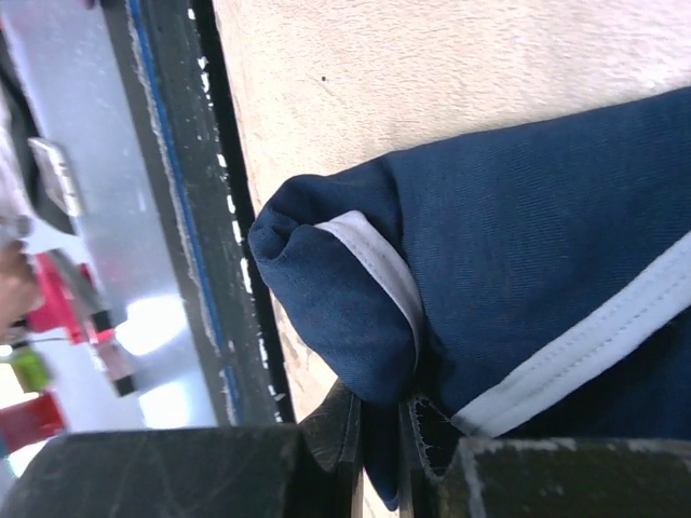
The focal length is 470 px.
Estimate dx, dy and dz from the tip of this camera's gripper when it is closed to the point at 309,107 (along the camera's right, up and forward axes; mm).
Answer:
(-23, 87, 8)

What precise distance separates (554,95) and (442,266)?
0.040m

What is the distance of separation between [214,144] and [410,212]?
5.43 inches

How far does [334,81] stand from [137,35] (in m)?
0.154

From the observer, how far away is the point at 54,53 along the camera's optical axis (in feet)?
1.356

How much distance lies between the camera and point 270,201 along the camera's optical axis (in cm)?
11.7

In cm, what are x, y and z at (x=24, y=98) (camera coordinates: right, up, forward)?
(-51.6, 25.9, 80.6)

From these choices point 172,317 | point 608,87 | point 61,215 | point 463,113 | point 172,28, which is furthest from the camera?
point 61,215

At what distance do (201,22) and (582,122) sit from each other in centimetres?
16.9

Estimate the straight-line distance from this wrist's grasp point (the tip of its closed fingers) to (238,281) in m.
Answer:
0.125

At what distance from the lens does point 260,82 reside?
0.569 feet

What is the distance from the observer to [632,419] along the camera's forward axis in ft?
0.267

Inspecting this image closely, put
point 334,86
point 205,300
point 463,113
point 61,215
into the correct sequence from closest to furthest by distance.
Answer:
point 463,113 < point 334,86 < point 205,300 < point 61,215

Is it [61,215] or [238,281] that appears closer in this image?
[238,281]

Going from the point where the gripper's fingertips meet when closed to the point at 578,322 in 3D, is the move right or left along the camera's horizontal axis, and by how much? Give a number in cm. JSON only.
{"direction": "right", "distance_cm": 3.0}

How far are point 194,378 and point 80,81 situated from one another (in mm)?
242

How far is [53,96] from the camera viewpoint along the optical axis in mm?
485

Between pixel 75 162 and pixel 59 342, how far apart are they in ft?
5.864

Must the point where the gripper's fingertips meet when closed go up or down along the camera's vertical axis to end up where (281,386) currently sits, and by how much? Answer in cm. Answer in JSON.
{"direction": "down", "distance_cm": 3.2}

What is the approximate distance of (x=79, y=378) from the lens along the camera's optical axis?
197.4cm

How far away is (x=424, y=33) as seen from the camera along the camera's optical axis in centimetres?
10.6

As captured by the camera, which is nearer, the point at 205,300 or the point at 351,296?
the point at 351,296

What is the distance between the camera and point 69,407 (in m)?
2.281

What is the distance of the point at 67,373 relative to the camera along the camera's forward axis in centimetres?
208.4

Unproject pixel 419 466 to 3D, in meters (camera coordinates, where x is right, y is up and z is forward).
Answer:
(0.011, -0.031, 0.069)

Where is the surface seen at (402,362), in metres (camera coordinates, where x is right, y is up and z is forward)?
(0.013, -0.024, 0.108)

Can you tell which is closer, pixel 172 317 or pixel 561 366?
pixel 561 366
